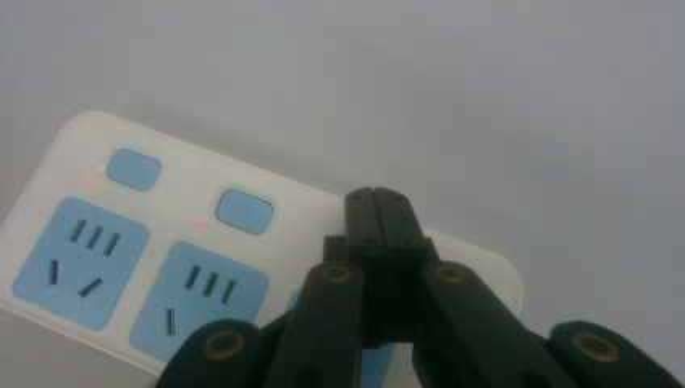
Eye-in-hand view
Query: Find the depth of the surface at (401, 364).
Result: 3 inches
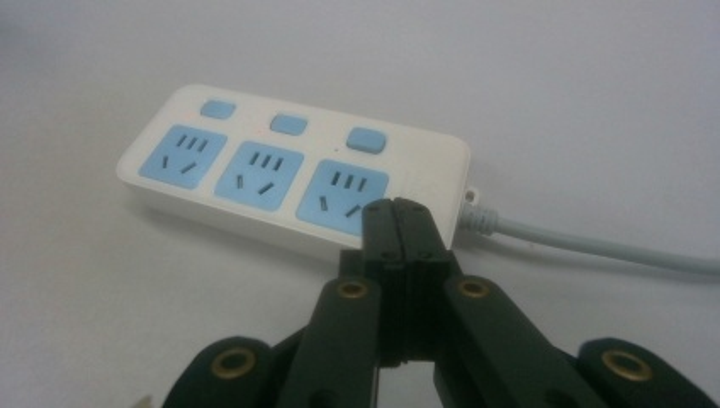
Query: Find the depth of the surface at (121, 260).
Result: 7 inches
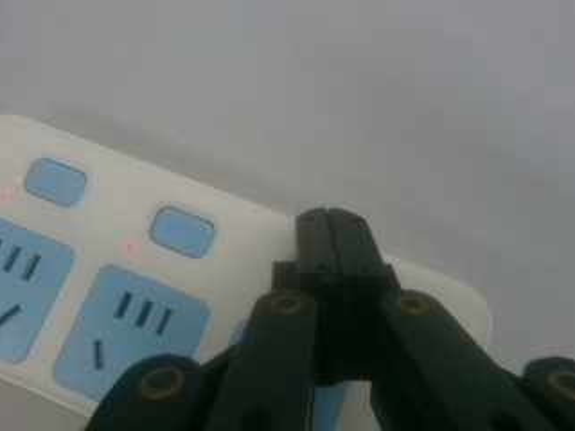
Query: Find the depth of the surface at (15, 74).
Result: 6 inches
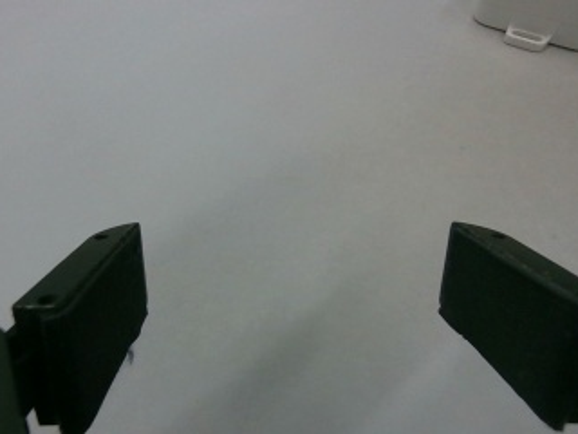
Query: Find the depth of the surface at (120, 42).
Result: 10 inches
